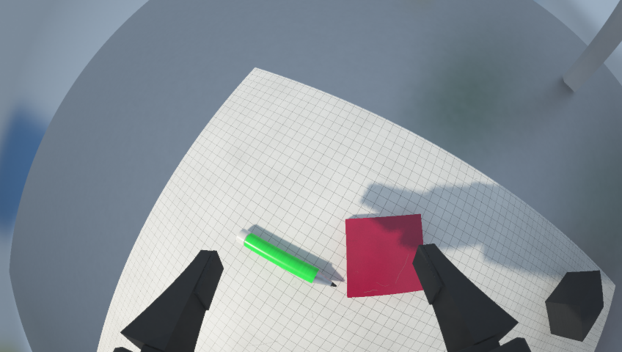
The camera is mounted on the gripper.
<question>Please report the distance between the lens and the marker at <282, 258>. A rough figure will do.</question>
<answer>7 in</answer>
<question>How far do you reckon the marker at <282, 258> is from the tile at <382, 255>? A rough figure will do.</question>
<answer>3 in</answer>
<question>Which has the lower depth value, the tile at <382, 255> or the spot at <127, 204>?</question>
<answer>the tile at <382, 255></answer>
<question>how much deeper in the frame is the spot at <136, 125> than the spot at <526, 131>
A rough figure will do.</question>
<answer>14 in</answer>
